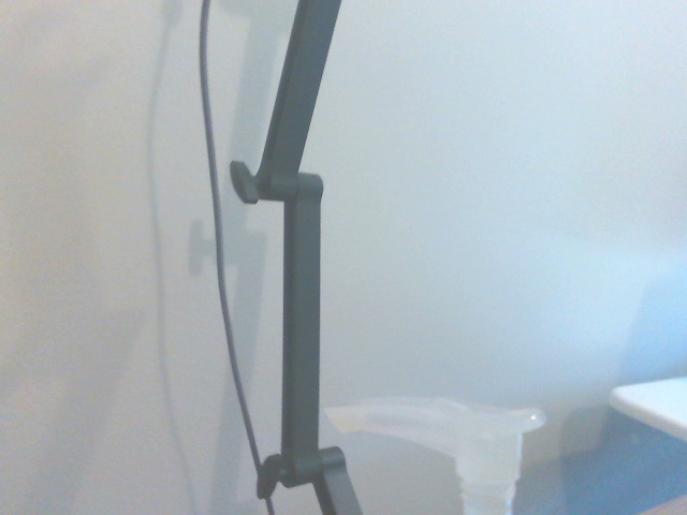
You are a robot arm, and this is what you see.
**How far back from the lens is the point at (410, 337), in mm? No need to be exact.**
796 millimeters

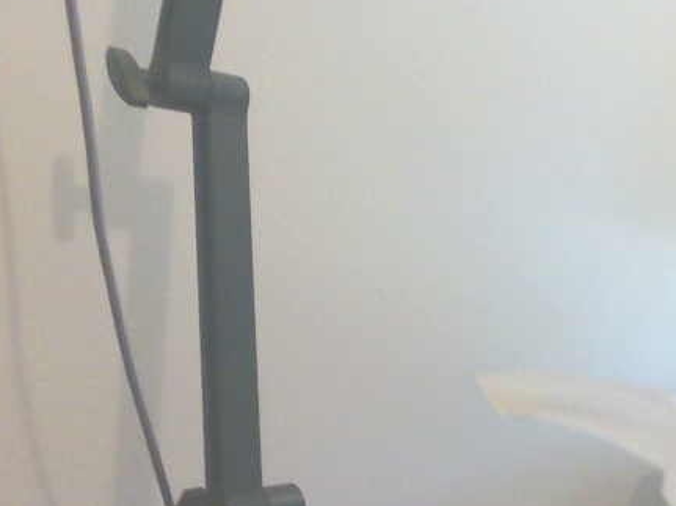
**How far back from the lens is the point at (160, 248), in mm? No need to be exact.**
629 millimeters

